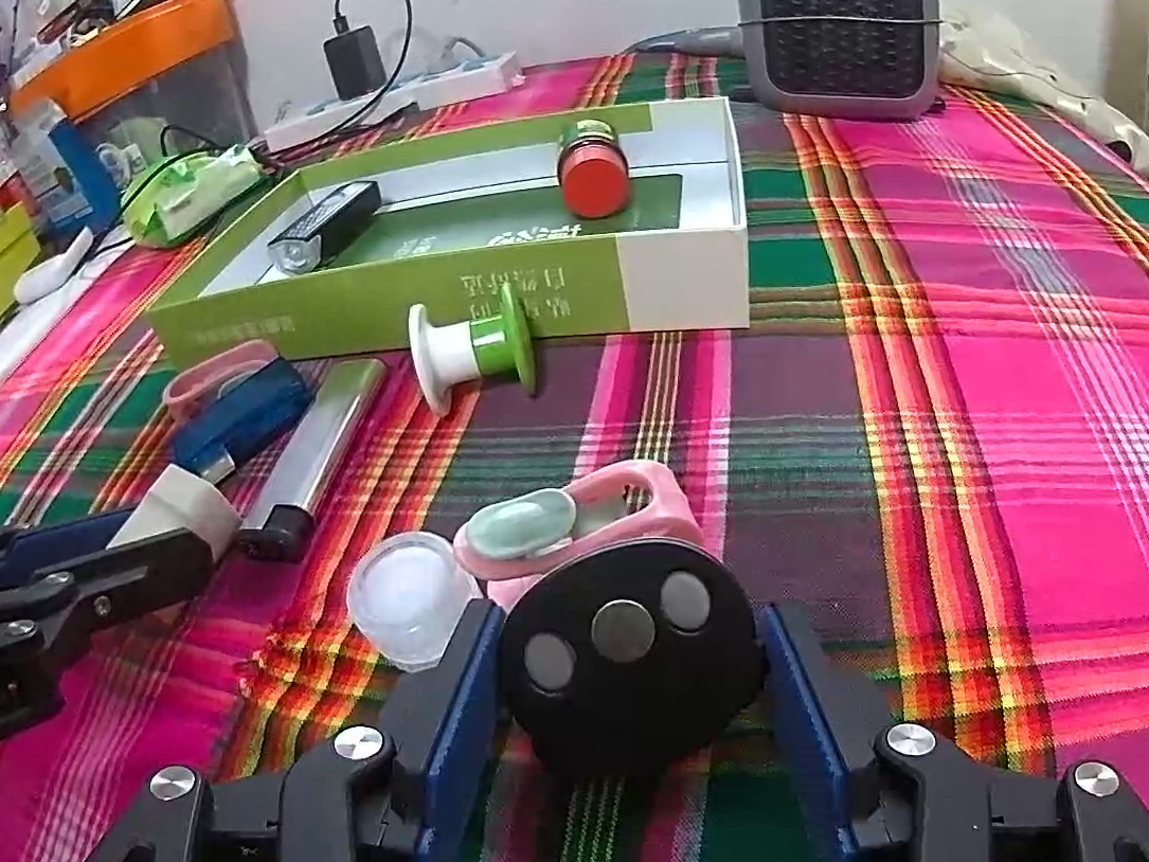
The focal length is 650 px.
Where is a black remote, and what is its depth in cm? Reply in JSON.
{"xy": [633, 654], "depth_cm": 10.7}
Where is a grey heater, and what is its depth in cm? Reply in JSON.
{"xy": [836, 14], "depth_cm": 28.6}
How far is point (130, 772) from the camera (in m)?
0.112
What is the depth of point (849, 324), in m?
0.192
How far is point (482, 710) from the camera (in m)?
0.098
